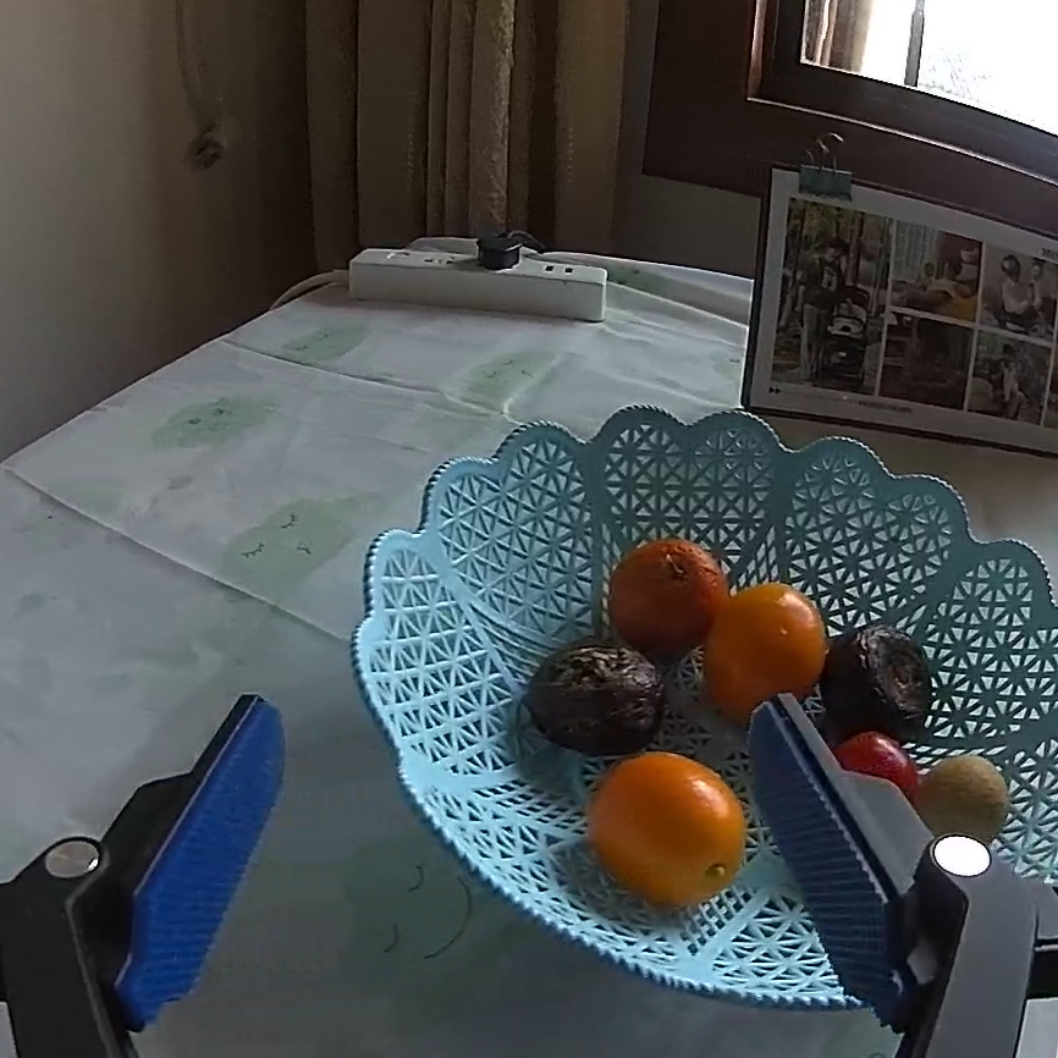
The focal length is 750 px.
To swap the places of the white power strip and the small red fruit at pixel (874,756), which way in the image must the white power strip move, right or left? right
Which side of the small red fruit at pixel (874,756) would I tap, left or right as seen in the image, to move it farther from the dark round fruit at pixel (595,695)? left
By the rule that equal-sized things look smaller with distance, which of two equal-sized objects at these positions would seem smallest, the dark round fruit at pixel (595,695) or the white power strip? the white power strip
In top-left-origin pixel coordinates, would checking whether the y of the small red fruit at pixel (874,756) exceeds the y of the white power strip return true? yes
